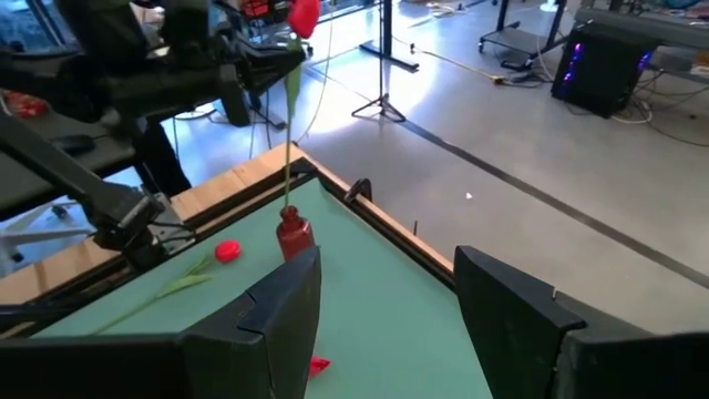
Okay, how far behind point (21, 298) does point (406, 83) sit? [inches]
Roughly 97.2in.
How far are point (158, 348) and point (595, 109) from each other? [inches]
Roughly 124.2in.
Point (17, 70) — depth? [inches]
Roughly 15.6in.
